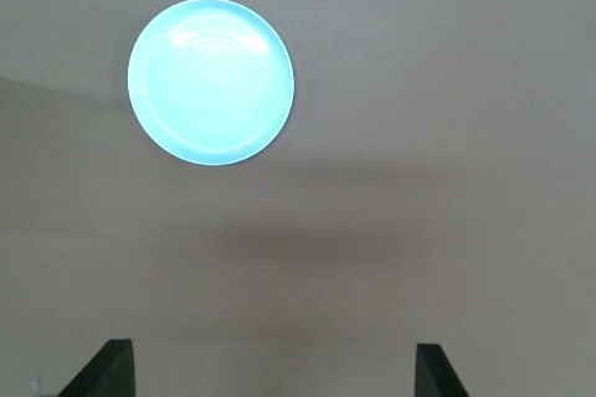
1. Relative to the hand, does the light blue plate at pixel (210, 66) fall on the left or right? Answer in a sentence.
The light blue plate is positioned to the gripper's left.
2. Up or down in the image to point at the light blue plate? Answer in a sentence.
The gripper, to aim squarely at the light blue plate, must move in the image up.
3. would 80 cm of forward travel leave the gripper short of the light blue plate
Answer yes or no.
no
